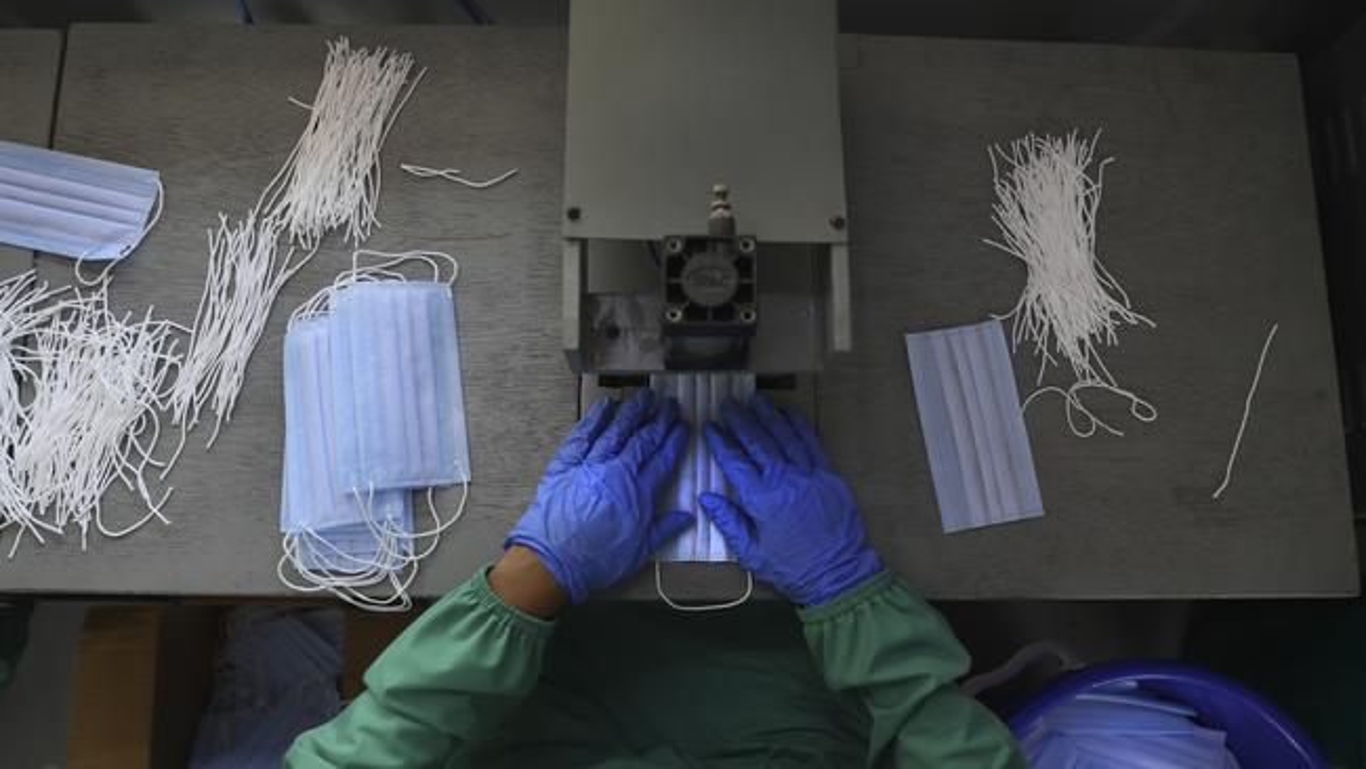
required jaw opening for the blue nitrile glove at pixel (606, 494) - 0.119 metres
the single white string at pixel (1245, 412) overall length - 0.162 metres
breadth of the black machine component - 0.070 metres
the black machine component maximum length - 0.138 metres
